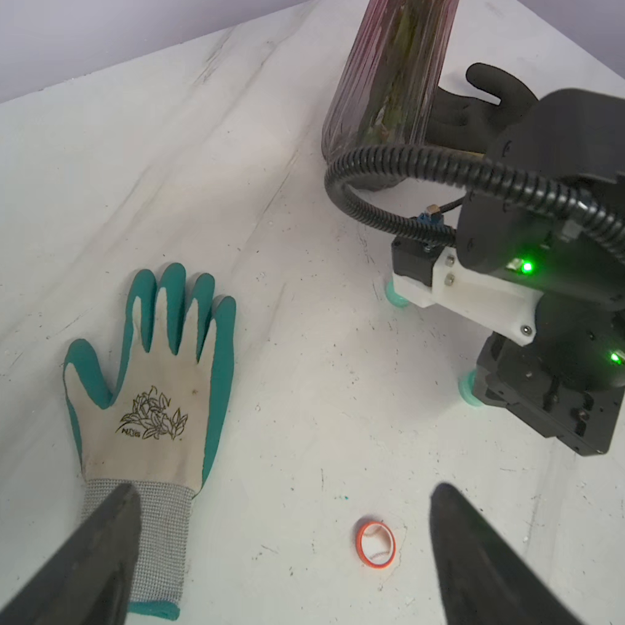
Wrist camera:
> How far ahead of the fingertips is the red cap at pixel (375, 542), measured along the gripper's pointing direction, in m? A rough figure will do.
0.11
